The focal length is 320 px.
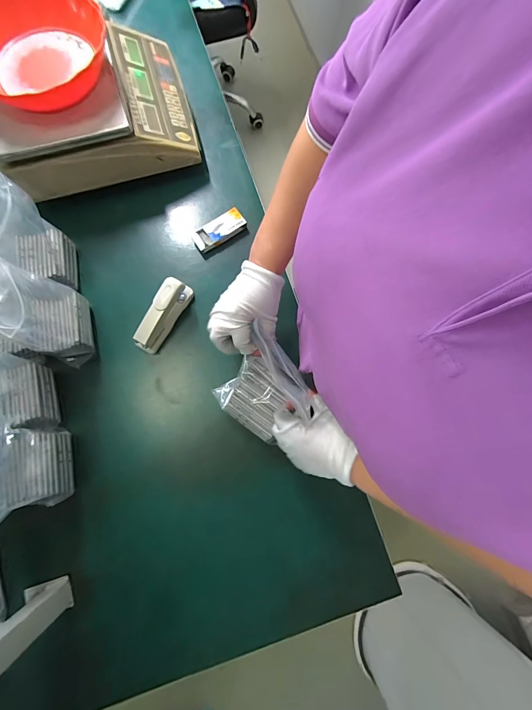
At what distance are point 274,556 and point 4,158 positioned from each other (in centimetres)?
70.4

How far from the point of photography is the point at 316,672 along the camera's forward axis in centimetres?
114.6

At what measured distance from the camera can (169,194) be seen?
0.573 m

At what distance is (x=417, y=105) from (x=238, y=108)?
5.179ft

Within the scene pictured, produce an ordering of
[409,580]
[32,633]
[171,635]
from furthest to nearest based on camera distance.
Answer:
[409,580] → [171,635] → [32,633]

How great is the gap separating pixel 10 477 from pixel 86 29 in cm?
64.2

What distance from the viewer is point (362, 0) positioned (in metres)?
1.411

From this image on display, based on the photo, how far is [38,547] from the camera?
439 mm

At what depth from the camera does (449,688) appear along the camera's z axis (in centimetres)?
67.5

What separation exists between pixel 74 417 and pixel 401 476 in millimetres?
467

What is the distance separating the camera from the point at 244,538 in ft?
1.563

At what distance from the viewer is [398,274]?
19.0 cm

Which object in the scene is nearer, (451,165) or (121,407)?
(451,165)

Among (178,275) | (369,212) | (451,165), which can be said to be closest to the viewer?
(451,165)

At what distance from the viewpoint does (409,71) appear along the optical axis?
174mm

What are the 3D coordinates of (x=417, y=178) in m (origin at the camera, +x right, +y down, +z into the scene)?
(0.085, -0.099, 0.177)

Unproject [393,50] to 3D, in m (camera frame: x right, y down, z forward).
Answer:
(0.073, -0.173, 0.179)

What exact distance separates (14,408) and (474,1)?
1.813ft

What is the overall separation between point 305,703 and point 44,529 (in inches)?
48.08

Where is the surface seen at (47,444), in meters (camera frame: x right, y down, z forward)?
(-0.291, 0.120, 0.420)

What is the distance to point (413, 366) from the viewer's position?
194mm

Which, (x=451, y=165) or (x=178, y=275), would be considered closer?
(x=451, y=165)

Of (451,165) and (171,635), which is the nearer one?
(451,165)
